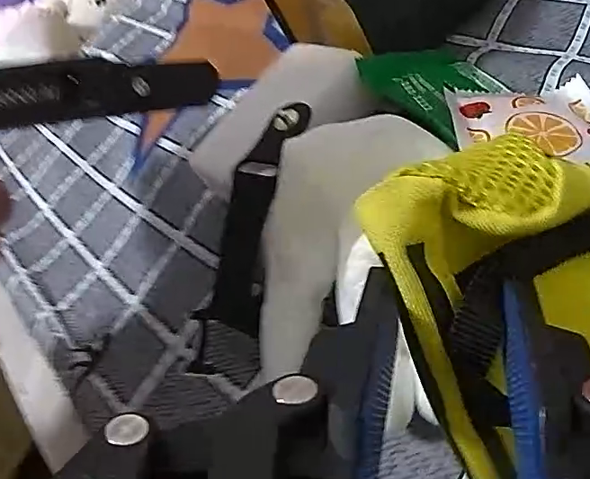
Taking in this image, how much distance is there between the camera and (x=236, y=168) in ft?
0.717

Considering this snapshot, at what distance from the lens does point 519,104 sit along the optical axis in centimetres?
19.4

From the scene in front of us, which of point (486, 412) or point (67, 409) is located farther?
point (67, 409)

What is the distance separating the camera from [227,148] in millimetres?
235

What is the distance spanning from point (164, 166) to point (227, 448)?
251 millimetres

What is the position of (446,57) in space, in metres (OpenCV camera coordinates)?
(0.069, -0.085, 0.240)

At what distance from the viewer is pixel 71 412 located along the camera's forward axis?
24.0cm

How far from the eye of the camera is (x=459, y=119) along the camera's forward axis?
0.627 feet

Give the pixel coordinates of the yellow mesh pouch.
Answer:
(527,252)

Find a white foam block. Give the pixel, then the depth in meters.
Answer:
(304, 91), 0.229 meters

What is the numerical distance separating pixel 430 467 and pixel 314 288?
70 mm

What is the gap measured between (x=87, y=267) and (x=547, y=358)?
0.857ft

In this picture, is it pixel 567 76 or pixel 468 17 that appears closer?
pixel 567 76

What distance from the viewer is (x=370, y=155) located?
7.55 inches

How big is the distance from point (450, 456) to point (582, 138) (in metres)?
0.121

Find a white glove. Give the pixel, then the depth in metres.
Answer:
(340, 180), 0.189 metres

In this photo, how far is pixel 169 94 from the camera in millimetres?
203

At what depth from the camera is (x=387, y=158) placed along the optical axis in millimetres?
191

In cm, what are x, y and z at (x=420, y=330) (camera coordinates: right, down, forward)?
(2.5, 1.9, 11.3)
